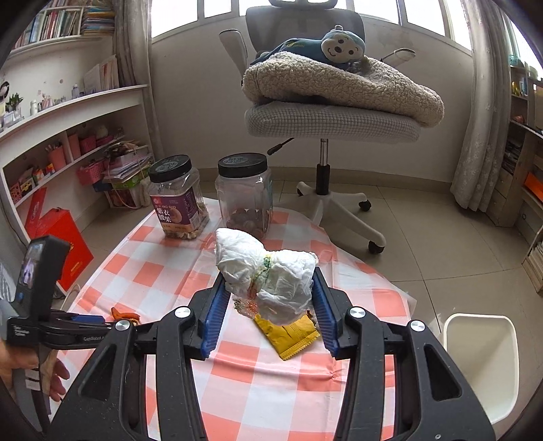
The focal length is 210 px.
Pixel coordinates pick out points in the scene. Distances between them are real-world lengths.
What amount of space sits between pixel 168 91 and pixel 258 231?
3.915ft

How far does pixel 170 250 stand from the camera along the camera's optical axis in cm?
41.1

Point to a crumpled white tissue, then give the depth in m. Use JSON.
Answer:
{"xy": [267, 275], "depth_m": 0.104}

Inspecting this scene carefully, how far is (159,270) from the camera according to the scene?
36.3 centimetres

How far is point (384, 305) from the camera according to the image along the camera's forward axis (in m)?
0.276

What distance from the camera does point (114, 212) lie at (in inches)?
44.15

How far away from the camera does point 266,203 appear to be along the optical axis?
0.400 m

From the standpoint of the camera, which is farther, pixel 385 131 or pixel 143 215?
pixel 143 215

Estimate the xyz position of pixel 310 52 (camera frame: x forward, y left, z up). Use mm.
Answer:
(406, -101, 441)

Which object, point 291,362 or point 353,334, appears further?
point 291,362

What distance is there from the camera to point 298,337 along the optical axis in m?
0.241

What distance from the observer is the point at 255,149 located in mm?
1207

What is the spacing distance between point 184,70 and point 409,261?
1521mm

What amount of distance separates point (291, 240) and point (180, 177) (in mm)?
251

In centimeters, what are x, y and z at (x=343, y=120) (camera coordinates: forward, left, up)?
(38.1, -15.0, 21.1)

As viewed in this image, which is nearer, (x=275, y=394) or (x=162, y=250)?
(x=275, y=394)

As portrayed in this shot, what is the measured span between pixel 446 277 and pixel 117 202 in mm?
1846

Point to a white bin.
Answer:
[480,366]

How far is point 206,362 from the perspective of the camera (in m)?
0.223
